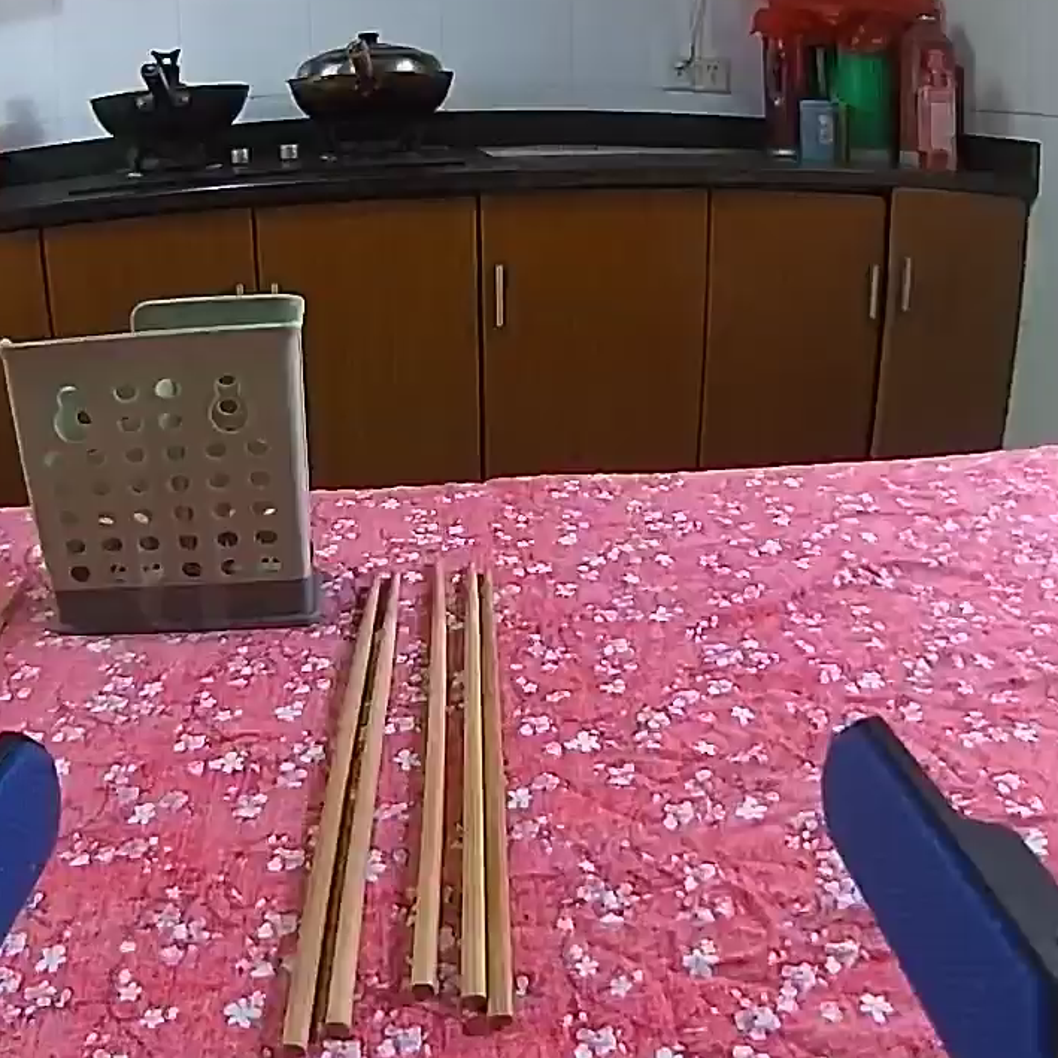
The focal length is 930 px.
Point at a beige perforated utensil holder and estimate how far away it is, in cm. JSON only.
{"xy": [166, 466], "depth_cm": 39.3}
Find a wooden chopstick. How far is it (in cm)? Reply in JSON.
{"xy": [357, 669], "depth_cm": 38.1}
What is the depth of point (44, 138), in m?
1.924
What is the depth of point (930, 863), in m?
0.078
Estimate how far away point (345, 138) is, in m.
1.731
